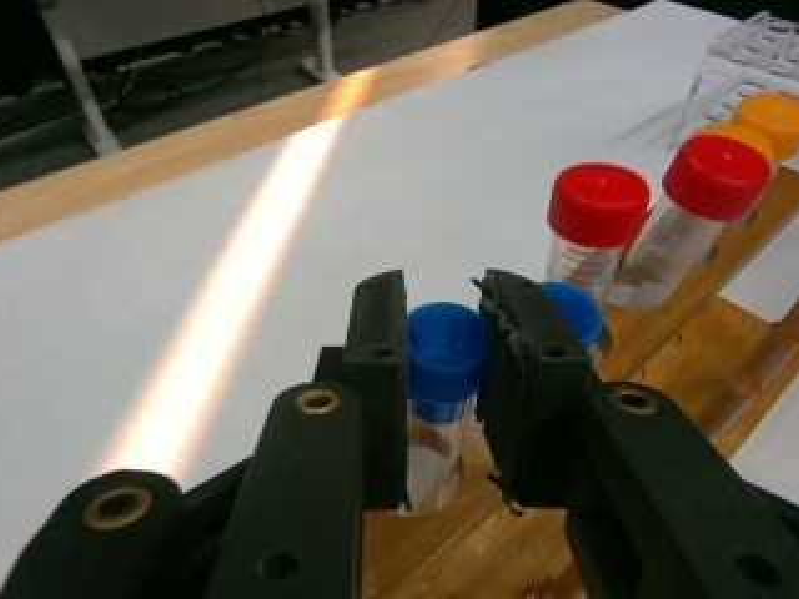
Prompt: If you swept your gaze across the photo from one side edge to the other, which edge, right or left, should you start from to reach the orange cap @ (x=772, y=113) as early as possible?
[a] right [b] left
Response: a

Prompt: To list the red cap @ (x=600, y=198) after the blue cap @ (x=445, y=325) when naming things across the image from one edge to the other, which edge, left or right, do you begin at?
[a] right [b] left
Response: b

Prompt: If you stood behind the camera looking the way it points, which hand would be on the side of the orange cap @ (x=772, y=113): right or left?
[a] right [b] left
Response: a

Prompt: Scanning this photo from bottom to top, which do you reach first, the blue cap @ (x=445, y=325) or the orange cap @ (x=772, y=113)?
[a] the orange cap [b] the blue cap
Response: b

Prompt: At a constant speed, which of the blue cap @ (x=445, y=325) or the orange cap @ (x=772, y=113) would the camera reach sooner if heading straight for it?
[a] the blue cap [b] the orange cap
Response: a

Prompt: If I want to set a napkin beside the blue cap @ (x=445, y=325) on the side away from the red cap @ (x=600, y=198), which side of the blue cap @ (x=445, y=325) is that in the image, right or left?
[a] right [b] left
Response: b

